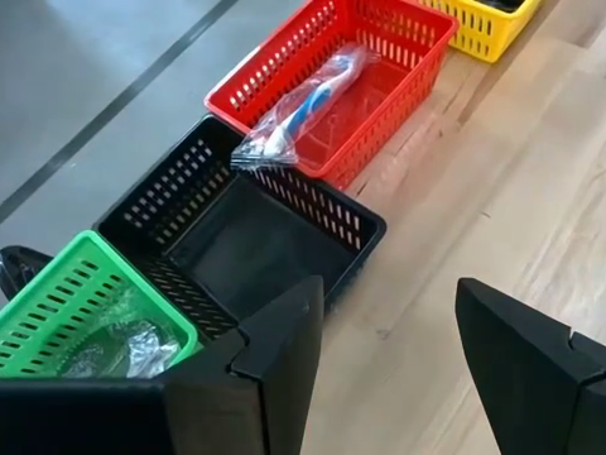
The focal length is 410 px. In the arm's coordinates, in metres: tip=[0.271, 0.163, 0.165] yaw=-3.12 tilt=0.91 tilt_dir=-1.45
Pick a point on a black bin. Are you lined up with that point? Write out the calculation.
Black bin: at (250, 247)
Spot straight below the gripper: (406, 401)
Error right in the image ≈ -0.105 m
Error up in the image ≈ 0.104 m
Image right, in the arm's axes = (cos(yaw), sin(yaw)) = (cos(-3.12), sin(-3.12)) = (-1.000, -0.022)
Image up, in the arm's axes = (-sin(yaw), cos(yaw)) = (0.022, -1.000)
Move = error right · image right + error up · image up = -0.105 · (-1.000, -0.022) + 0.104 · (0.022, -1.000) = (0.107, -0.102) m
New position = tip + move = (0.271, 0.163) + (0.107, -0.102) = (0.378, 0.061) m
Length of the move = √(0.107² + (-0.102)²) = 0.148 m
Lined up (within 0.02 m)? 0.148 ≥ 0.02, so no
